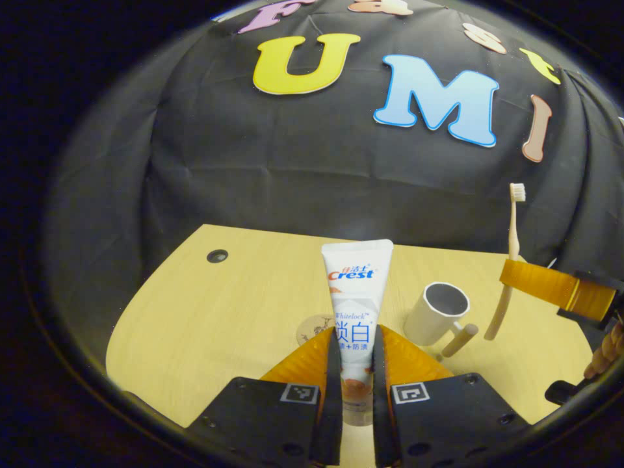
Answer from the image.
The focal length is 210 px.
Please estimate how far the pale wooden desktop seen at <214, 312> lies from the spot at <496, 168>.
=> approx. 36.8 inches
Please estimate how far the spot at <400, 171> lies from the peg-like wooden handle seen at <459, 340>.
=> approx. 22.0 inches
Please estimate how far the spot at <365, 380> lies from the spot at <296, 254>.
=> approx. 18.2 inches
